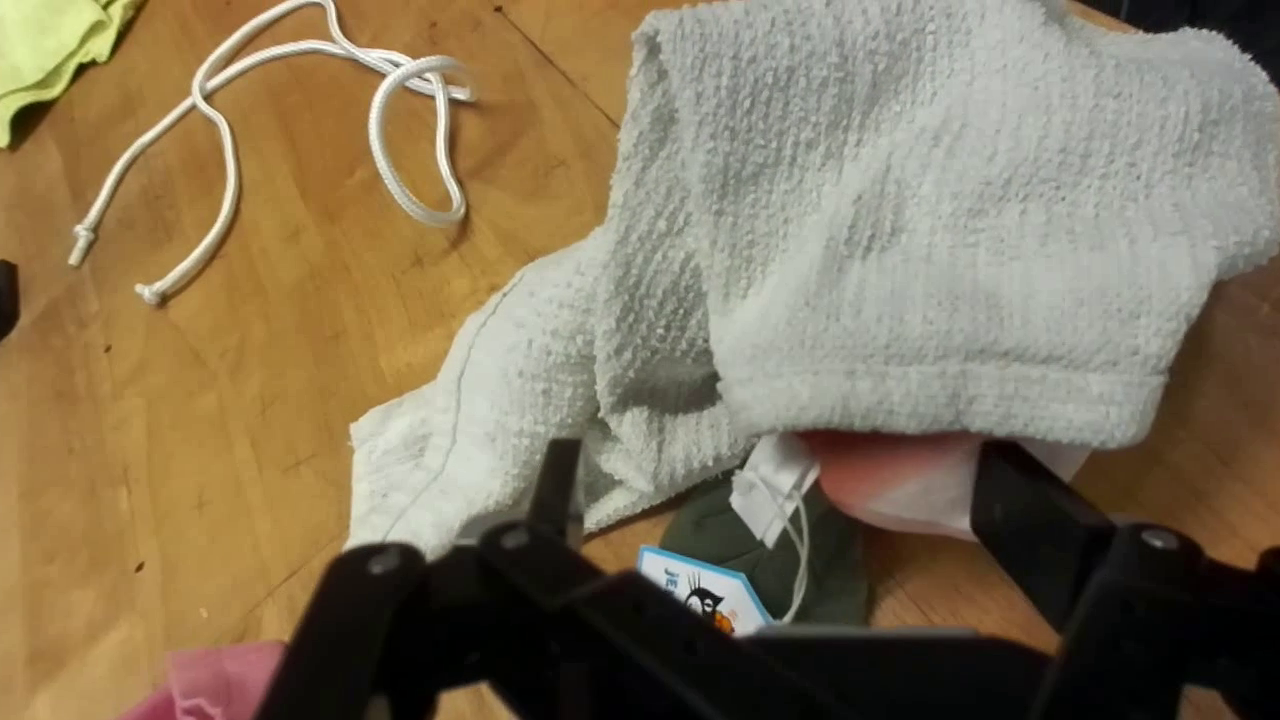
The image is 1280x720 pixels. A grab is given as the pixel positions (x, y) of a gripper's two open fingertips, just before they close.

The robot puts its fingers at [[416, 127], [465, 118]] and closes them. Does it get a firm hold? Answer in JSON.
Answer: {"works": true}

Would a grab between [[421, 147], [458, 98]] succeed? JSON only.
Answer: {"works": false, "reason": "too_narrow"}

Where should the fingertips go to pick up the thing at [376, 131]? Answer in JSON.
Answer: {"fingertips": [[401, 139], [478, 106]]}

